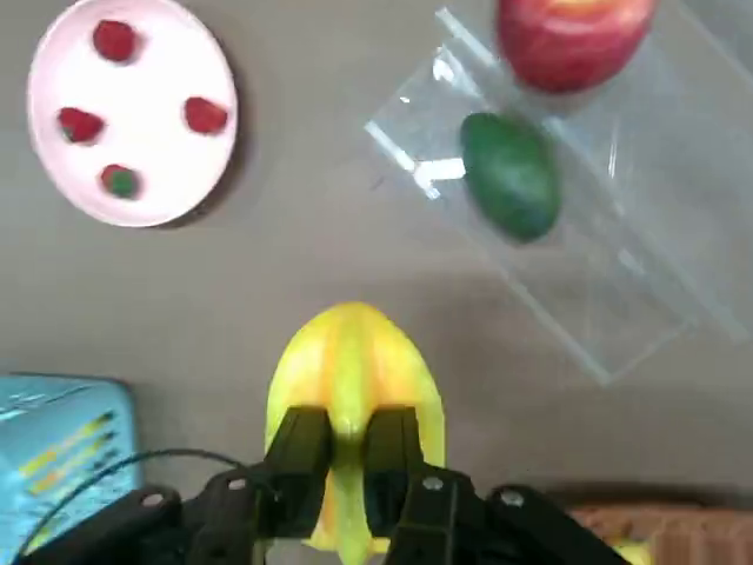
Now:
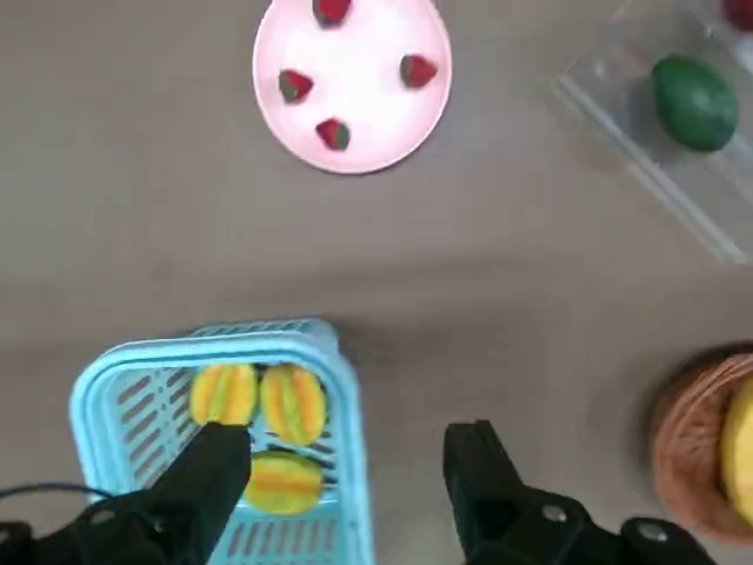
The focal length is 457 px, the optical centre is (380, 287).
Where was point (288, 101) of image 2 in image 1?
[70, 141]
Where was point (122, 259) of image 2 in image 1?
out of view
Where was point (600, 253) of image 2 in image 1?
[429, 348]
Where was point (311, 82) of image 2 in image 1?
[99, 122]
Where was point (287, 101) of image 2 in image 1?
[69, 140]
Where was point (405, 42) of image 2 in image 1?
[194, 82]
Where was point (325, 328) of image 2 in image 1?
[98, 398]
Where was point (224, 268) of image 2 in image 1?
[15, 315]
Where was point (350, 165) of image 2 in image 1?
[133, 218]
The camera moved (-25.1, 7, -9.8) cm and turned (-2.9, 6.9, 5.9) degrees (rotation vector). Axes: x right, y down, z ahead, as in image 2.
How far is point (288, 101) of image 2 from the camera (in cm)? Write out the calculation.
Match in image 1: (70, 141)
Lens distortion: small
With the camera's turn undone = (70, 141) rotated by (2.9, -6.9, -5.9) degrees = (-41, 139)
Parallax in x = -41 − 288 = -329 px
Pixels from centre = -41 − 380 = -421 px
Depth = (focal length × move right − pixels from centre × move ahead) ÷ parallax = (457 × (-25.1) − (-421) × (-9.8)) ÷ (-329) = (-11470.7 − 4125.8) ÷ (-329) = -15596.5 ÷ (-329) = 47.4 cm
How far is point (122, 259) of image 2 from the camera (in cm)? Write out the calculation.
Match in image 1: out of view, so can't triangulate
Depth by eye ≈ 52.1 cm
